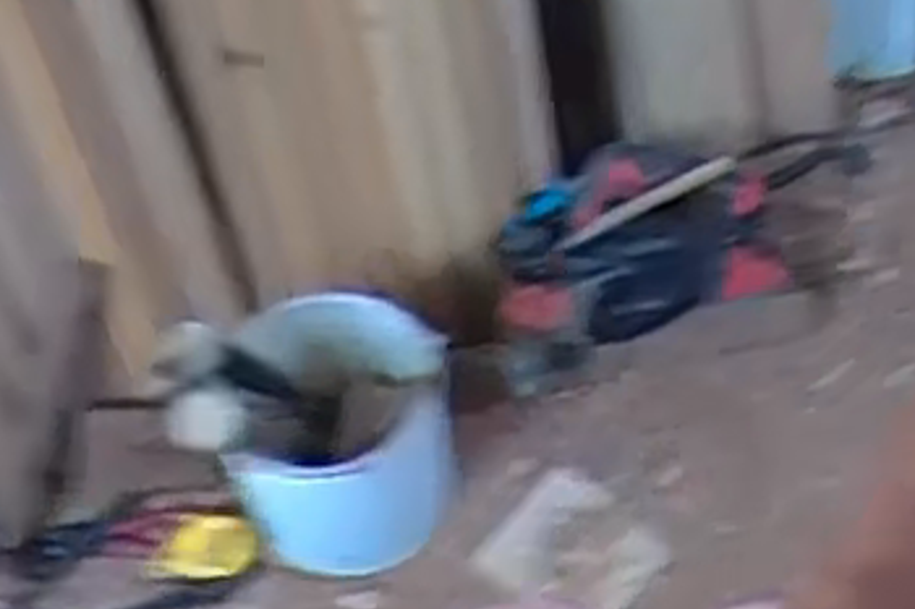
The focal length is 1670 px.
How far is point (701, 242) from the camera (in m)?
1.448
